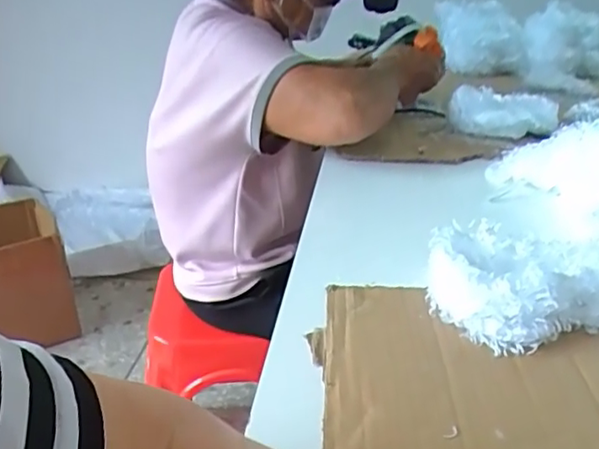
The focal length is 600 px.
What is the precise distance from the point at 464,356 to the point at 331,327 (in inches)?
3.55

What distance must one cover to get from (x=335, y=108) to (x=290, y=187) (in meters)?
0.188

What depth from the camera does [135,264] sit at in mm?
2060

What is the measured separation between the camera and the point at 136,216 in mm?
2418

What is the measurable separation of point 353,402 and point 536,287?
0.147m

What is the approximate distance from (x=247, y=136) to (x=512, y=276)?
1.497 feet

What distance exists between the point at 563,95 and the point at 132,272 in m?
1.491

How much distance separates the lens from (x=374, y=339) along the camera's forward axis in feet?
1.343

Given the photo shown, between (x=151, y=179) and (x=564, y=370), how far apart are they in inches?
26.29

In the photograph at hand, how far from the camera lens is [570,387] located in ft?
1.189

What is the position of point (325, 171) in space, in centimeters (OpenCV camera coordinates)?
(3.0, -6.2, 70.6)

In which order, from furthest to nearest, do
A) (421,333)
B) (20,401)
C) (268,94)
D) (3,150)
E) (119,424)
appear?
(3,150) > (268,94) > (421,333) > (119,424) > (20,401)

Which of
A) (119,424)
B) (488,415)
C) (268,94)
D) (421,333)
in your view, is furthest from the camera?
(268,94)

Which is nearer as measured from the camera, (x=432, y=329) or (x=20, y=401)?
(x=20, y=401)

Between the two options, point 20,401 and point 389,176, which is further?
point 389,176

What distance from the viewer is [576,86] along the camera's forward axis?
3.572 feet

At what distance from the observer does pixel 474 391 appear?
36.1 cm

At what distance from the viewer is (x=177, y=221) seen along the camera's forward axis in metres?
0.918

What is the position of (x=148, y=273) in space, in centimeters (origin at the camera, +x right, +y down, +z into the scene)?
(-51.5, 16.8, 205.8)

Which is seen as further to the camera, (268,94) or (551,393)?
(268,94)

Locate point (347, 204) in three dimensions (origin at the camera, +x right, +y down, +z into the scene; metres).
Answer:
(0.057, -0.024, 0.719)

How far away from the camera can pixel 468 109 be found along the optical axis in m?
0.803

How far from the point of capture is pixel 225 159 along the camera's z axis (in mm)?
830
